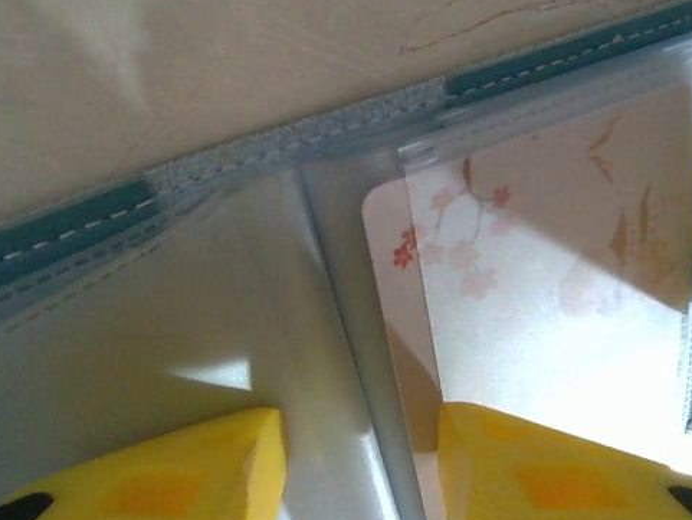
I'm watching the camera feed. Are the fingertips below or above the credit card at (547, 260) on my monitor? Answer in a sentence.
In the camera image, the fingertips are below the credit card at (547, 260).

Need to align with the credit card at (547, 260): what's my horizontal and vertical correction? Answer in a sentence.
Move 3.3 cm right and 2.3 cm up to align with the credit card at (547, 260).

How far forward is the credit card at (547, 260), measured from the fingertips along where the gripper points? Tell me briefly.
About 1.6 cm along the axis.

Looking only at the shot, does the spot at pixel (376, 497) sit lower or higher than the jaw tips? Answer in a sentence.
The spot at pixel (376, 497) is lower in the shot.

